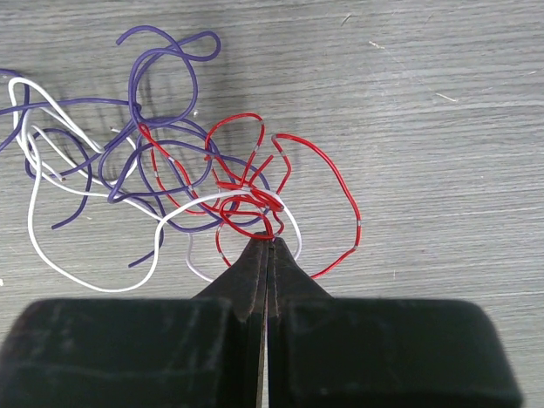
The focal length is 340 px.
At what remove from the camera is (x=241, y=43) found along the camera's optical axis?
16.2 cm

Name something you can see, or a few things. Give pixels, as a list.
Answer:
- red cable (329, 163)

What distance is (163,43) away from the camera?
6.33 inches

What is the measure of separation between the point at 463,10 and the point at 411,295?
0.569ft

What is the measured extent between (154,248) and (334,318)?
0.625ft

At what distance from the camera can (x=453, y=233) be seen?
0.214m

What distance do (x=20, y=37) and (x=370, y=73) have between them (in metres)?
0.167

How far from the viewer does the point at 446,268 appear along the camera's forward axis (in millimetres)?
226

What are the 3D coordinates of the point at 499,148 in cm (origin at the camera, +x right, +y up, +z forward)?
(12.8, 3.1, 18.9)

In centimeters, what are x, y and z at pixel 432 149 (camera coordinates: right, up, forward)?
(8.9, 3.0, 18.8)

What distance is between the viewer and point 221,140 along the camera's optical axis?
0.600 feet

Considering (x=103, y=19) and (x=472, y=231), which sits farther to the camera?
(x=472, y=231)

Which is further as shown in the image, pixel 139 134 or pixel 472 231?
pixel 472 231

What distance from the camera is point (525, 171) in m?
0.196

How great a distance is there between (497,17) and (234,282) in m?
0.175

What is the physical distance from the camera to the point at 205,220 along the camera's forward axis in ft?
0.671

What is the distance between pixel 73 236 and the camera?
0.207 m

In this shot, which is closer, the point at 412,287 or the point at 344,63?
the point at 344,63
